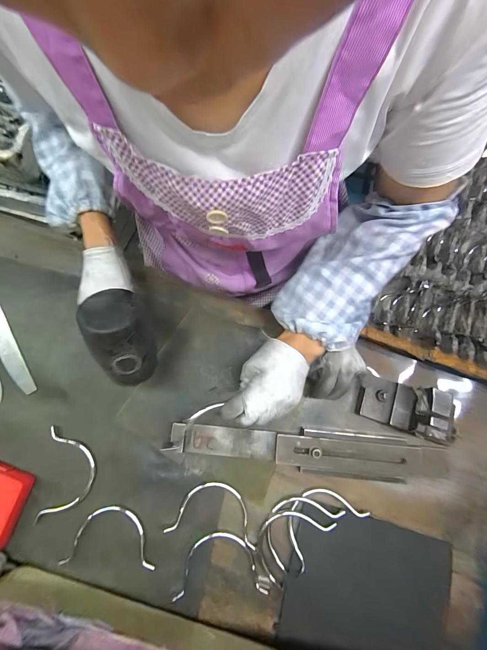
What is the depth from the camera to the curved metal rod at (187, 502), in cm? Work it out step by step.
Edge pixels: (162, 531), (248, 540)
True size across the view ≈ 11.9 cm
Size in the image = √((248 - 162)² + (540 - 531)²) = 86 px
Focal length ≈ 280 px
Depth = focal length · true size / size in the image = 280 · 11.9 / 86 = 38.7 cm
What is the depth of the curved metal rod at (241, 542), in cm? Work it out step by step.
Edge pixels: (174, 594), (268, 594)
True size across the view ≈ 12.6 cm
Size in the image = 268 - 174 = 94 px
Depth = focal length · true size / size in the image = 280 · 12.6 / 94 = 37.5 cm
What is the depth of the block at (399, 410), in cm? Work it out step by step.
Edge pixels: (358, 392), (455, 424)
True size across the view ≈ 14.1 cm
Size in the image = √((455 - 358)² + (424 - 392)²) = 102 px
Depth = focal length · true size / size in the image = 280 · 14.1 / 102 = 38.7 cm
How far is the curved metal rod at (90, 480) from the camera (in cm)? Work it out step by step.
Edge pixels: (52, 424), (35, 524)
True size across the view ≈ 14.3 cm
Size in the image = √((52 - 35)² + (524 - 424)²) = 101 px
Depth = focal length · true size / size in the image = 280 · 14.3 / 101 = 39.6 cm
